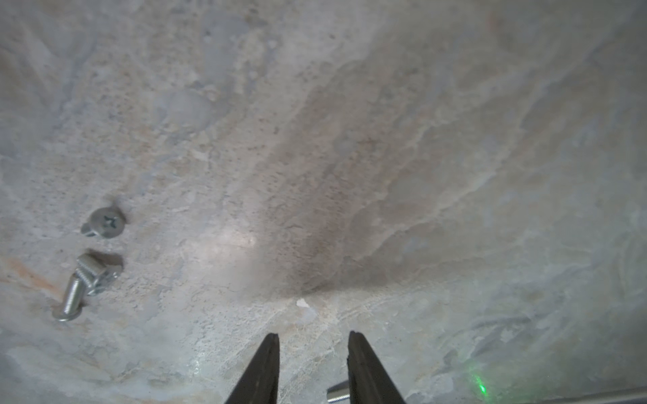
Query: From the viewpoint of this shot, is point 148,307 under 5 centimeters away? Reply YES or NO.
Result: NO
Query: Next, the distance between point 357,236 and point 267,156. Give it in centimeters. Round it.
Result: About 5 centimeters apart.
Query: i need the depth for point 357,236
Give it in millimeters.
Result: About 105 millimeters from the camera.
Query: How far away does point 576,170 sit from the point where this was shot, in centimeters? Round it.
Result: Around 10 centimeters.
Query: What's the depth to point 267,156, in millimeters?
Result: I'd say 91 millimeters.
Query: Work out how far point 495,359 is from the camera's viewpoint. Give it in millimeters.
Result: Looks like 137 millimeters.
